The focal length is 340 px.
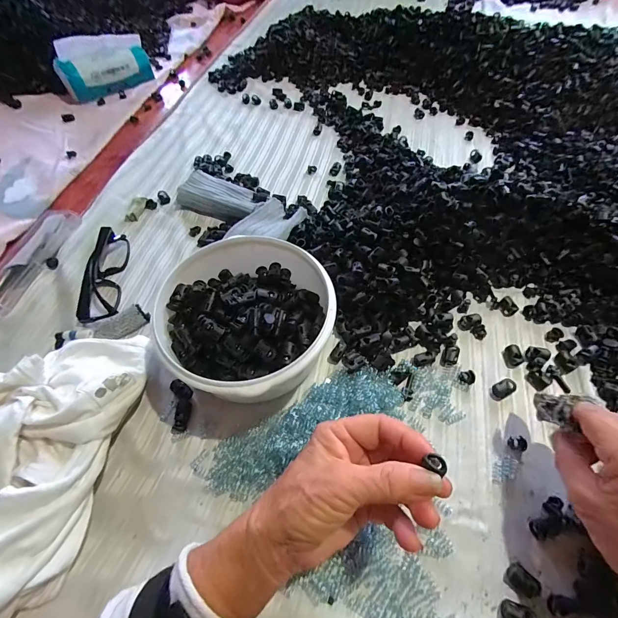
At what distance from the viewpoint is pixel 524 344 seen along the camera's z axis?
14.07 inches

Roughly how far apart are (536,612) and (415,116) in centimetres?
65.7

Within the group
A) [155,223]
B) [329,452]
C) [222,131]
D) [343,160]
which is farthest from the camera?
[222,131]

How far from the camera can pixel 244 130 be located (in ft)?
1.981

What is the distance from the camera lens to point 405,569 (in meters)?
0.258

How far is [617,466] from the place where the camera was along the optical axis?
0.212 metres

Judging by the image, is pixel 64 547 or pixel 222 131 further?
pixel 222 131

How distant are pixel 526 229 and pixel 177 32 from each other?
38.47 inches

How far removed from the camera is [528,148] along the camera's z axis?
0.515 m

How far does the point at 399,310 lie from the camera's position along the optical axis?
37.1cm

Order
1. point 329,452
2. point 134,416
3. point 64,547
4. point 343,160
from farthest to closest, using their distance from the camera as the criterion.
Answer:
1. point 343,160
2. point 134,416
3. point 64,547
4. point 329,452

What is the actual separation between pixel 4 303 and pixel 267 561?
1.365 ft

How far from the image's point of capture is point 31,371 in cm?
31.0

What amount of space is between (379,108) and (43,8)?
75.9cm

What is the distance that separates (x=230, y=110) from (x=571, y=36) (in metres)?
0.614

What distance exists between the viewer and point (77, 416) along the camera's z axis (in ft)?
0.925

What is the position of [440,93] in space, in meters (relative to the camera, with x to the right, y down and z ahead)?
(0.239, -0.392, 0.620)

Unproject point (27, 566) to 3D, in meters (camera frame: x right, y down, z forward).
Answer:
(-0.195, 0.179, 0.236)

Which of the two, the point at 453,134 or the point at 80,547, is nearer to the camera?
the point at 80,547

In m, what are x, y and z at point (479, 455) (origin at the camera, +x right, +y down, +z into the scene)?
(0.151, 0.130, 0.302)

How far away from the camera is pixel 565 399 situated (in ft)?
0.847

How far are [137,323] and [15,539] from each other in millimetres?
203

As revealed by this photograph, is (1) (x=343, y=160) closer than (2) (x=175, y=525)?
No
